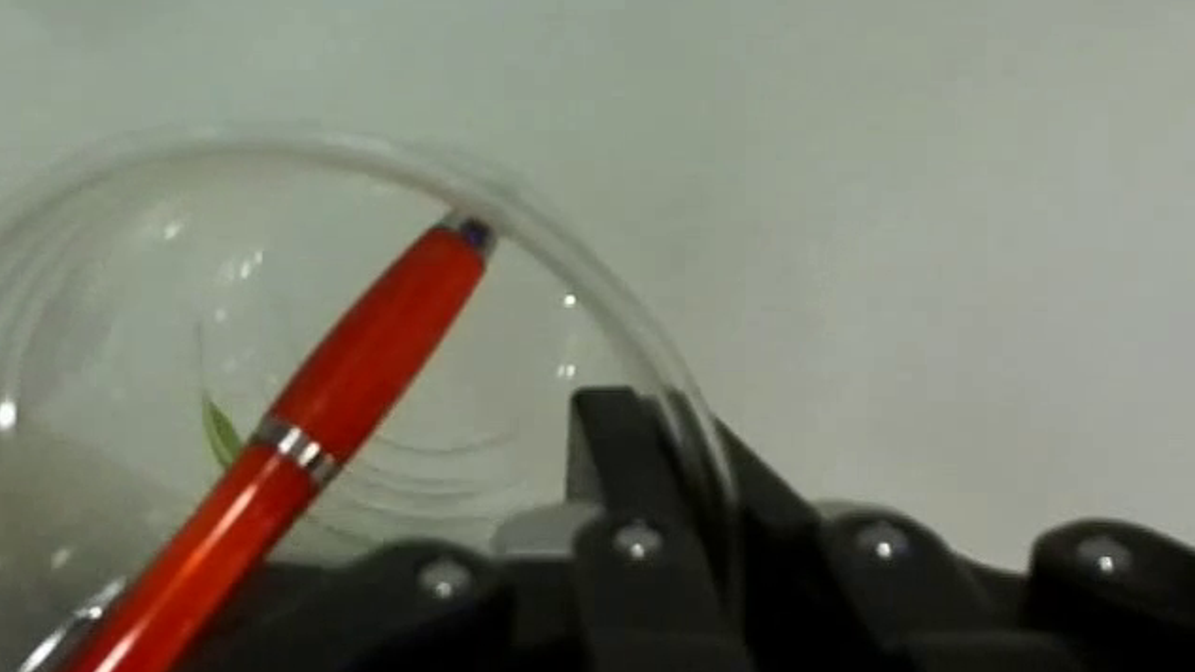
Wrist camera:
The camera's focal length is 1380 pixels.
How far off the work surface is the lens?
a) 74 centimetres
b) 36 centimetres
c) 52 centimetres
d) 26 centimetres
d)
